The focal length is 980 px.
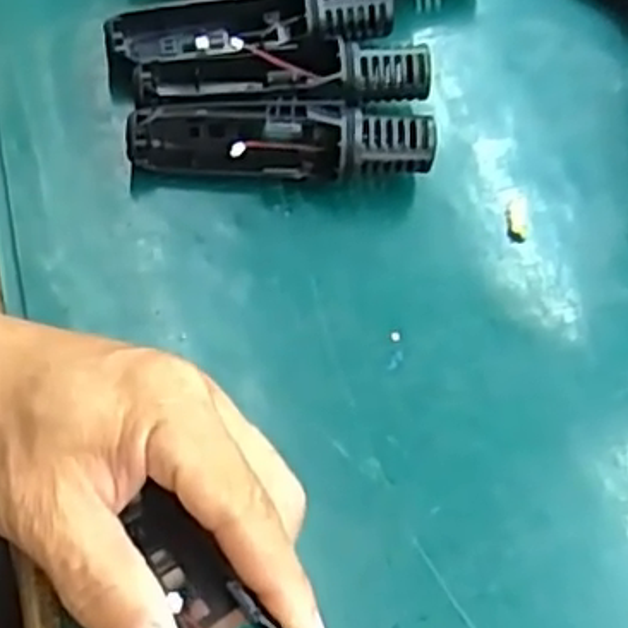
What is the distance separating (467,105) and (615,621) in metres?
0.220

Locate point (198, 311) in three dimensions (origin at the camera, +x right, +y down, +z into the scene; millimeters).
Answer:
(-45, -1, 378)

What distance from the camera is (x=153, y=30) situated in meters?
0.421

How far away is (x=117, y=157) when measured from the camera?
40.4cm

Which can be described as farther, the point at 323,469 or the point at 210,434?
the point at 323,469

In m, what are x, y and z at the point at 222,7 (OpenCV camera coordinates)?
(-0.040, -0.133, 0.426)

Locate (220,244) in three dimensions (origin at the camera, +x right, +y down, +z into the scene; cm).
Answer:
(-3.8, -2.8, 39.4)

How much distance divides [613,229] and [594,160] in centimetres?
3.3

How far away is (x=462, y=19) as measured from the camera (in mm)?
472

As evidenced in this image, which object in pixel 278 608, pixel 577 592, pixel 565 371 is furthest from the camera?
pixel 565 371

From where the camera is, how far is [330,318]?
1.258 ft

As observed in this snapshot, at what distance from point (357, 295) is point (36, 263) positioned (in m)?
0.128

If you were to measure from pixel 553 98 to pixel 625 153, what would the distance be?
0.128ft

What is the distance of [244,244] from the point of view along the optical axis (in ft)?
1.301

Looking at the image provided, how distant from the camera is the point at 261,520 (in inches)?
10.92

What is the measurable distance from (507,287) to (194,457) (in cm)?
17.3

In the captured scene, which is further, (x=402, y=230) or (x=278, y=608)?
(x=402, y=230)

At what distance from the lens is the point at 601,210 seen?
42.7 centimetres

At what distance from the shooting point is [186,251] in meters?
0.390

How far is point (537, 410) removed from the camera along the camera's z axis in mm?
376

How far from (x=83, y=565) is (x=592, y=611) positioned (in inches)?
7.13

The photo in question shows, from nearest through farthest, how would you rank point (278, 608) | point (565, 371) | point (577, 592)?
point (278, 608) → point (577, 592) → point (565, 371)

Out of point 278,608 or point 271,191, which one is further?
point 271,191
